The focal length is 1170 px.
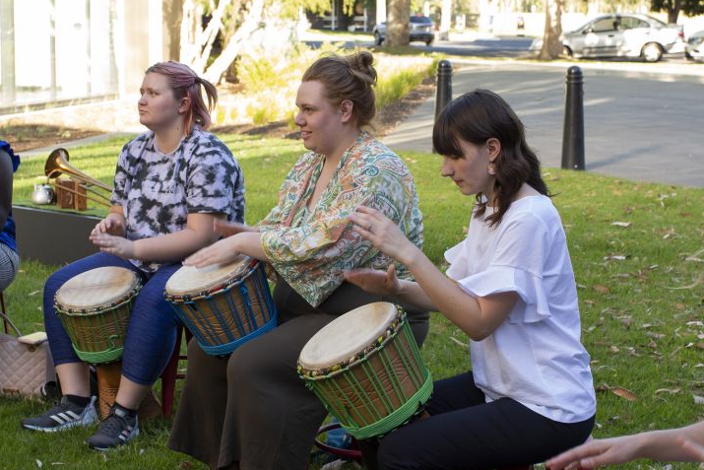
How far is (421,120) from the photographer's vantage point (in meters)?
19.4

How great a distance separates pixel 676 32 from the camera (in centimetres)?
3731

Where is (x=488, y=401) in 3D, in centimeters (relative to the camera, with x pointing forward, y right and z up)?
(370, 43, -52)

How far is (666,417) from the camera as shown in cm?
555

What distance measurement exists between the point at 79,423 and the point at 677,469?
8.88ft

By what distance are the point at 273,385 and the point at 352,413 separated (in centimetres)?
71

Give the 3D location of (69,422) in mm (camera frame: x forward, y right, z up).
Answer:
(5460, -1318, -872)

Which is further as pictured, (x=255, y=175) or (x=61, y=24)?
(x=61, y=24)

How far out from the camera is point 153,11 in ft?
75.4

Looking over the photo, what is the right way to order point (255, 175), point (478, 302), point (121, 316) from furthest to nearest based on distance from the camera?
1. point (255, 175)
2. point (121, 316)
3. point (478, 302)

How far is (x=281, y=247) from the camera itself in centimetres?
441

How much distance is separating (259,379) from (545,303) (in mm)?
1258

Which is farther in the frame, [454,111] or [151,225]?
[151,225]

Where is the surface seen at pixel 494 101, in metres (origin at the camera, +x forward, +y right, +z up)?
(3.73, 0.45, 0.42)

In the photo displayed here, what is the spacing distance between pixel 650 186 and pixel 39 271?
6.47 metres

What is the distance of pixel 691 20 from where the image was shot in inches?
2334

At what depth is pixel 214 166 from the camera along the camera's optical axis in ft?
17.6

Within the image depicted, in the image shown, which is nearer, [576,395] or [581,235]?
[576,395]

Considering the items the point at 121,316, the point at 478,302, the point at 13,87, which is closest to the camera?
the point at 478,302

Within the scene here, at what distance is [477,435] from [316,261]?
1.13 metres

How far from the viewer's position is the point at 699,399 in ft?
19.0

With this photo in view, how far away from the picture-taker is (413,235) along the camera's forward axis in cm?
445

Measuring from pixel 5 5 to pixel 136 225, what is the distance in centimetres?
1391
